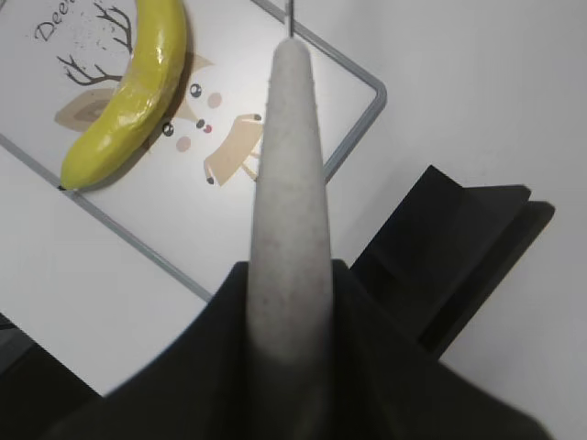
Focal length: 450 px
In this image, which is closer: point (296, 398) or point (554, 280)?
point (296, 398)
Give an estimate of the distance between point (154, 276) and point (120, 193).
about 0.073 m
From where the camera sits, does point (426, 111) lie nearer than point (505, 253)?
nope
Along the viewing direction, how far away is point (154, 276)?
about 0.374 m
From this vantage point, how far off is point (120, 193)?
about 0.370 m
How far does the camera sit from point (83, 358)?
about 0.383 m
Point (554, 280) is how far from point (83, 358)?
about 0.384 m
